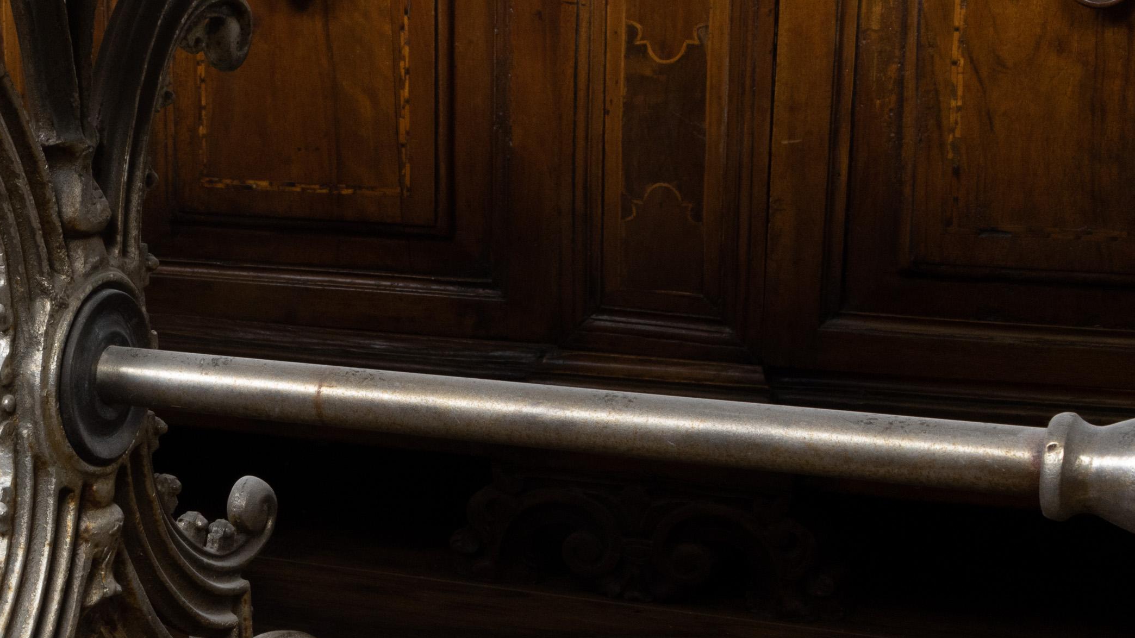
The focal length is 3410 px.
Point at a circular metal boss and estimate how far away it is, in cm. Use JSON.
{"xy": [80, 374], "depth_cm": 138.4}
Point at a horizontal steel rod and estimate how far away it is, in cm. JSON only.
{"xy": [586, 420], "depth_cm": 127.6}
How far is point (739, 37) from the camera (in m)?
2.08
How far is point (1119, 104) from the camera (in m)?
1.98
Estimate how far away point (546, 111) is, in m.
2.15
